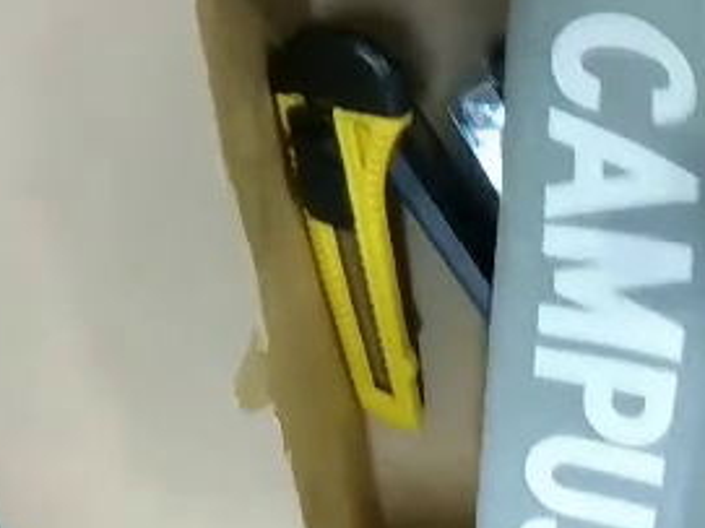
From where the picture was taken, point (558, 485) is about 22.9 cm away.
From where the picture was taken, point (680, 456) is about 20.0 cm away.
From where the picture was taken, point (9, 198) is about 30.5 cm away.
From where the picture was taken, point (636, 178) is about 19.1 cm away.
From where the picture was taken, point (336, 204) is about 24.4 cm away.
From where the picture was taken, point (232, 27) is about 19.6 cm away.
